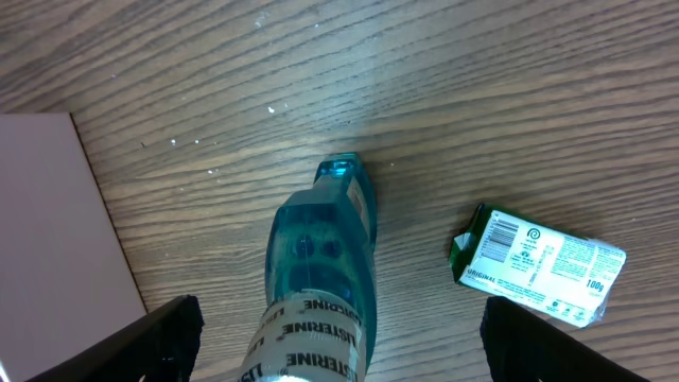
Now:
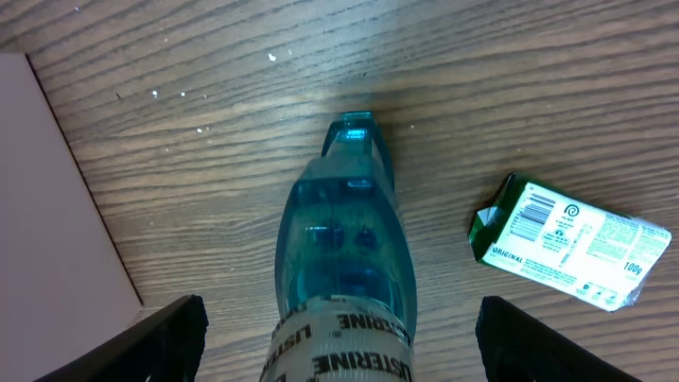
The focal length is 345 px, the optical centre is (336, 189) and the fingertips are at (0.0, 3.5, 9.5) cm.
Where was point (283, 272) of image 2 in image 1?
[270, 276]
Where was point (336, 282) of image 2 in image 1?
[308, 280]
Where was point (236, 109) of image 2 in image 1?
[241, 153]
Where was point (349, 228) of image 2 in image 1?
[316, 241]
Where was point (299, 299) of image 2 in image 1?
[279, 294]
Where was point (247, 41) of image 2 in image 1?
[250, 98]
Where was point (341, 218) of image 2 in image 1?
[311, 233]
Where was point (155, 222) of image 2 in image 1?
[170, 253]
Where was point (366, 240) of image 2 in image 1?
[329, 250]
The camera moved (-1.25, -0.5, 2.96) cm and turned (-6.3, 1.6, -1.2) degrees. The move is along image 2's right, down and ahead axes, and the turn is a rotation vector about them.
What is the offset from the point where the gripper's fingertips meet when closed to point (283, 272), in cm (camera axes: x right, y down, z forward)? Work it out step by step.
Match in image 1: (270, 276)
Lens distortion: small
Without the rotation = (270, 276) rotated by (6.3, -1.6, 1.2) degrees = (260, 236)
Parallax in y = 236 − 272 = -36 px
Pixels from centre = 236 − 189 = 47 px
Depth = (focal length × move down − pixels from centre × move ahead) ÷ parallax = (345 × (-0.5) − 47 × 2.96) ÷ (-36) = (-172.5 − 139.12) ÷ (-36) = -311.62 ÷ (-36) = 8.7 cm
Right of the camera = (x − centre x) × depth ÷ focal length = (283 − 336) × 8.7 ÷ 345 = -1.3 cm
Down from the camera = (y − centre y) × depth ÷ focal length = (272 − 189) × 8.7 ÷ 345 = 2.1 cm
From the fingertips = (right, down, depth) − fingertips = (-1.3, 2.1, 8.7) − (0.0, 3.5, 9.5) = (-1.3, -1.4, -0.8) cm
If I closed now, would that point be between the fingertips? maybe
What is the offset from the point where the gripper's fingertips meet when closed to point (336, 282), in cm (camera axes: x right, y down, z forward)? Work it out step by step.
Match in image 1: (308, 280)
Lens distortion: small
Without the rotation = (308, 280) rotated by (6.3, -1.6, 1.2) degrees = (298, 240)
Parallax in y = 240 − 282 = -42 px
Pixels from centre = 240 − 189 = 51 px
Depth = (focal length × move down − pixels from centre × move ahead) ÷ parallax = (345 × (-0.5) − 51 × 2.96) ÷ (-42) = (-172.5 − 150.96) ÷ (-42) = -323.46 ÷ (-42) = 7.7 cm
Right of the camera = (x − centre x) × depth ÷ focal length = (336 − 336) × 7.7 ÷ 345 = 0.0 cm
Down from the camera = (y − centre y) × depth ÷ focal length = (282 − 189) × 7.7 ÷ 345 = 2.1 cm
From the fingertips = (right, down, depth) − fingertips = (0.0, 2.1, 7.7) − (0.0, 3.5, 9.5) = (0.0, -1.4, -1.8) cm
If I closed now, would that point be between the fingertips? no
